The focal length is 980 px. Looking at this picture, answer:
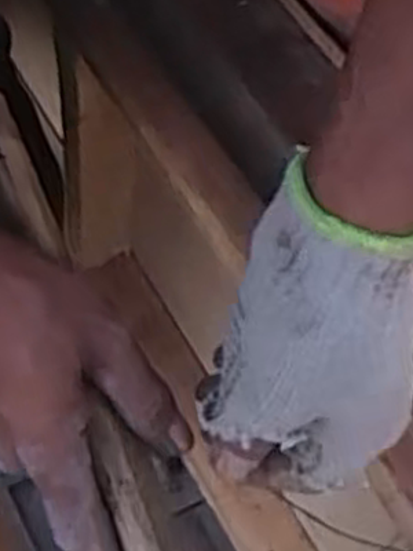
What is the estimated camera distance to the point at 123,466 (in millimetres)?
418

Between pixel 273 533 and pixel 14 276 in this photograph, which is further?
pixel 273 533

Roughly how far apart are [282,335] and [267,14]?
253 mm

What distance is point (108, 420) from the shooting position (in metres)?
0.420

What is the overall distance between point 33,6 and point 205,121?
236mm

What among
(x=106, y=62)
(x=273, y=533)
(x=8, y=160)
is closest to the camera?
(x=8, y=160)

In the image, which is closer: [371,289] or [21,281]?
[371,289]

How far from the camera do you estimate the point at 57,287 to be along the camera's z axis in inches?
15.76

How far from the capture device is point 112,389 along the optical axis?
410mm

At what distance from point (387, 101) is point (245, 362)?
10.4 centimetres

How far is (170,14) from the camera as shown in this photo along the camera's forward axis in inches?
22.51

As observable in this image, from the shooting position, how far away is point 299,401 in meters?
0.358

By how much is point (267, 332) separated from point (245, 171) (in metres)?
0.219

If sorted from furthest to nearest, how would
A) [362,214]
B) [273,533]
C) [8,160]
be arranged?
1. [273,533]
2. [8,160]
3. [362,214]

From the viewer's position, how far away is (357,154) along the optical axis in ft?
1.116

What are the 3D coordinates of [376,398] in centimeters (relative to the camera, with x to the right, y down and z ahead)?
(6.2, 4.5, 36.7)

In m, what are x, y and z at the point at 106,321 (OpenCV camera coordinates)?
(-0.041, 0.019, 0.402)

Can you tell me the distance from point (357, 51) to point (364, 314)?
0.298 feet

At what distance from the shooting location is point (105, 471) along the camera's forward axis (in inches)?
16.40

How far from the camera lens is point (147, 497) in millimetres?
414

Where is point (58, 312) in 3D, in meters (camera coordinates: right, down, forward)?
(-0.060, 0.015, 0.395)

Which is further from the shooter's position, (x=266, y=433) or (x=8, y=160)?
(x=8, y=160)

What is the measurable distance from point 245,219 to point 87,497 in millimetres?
225
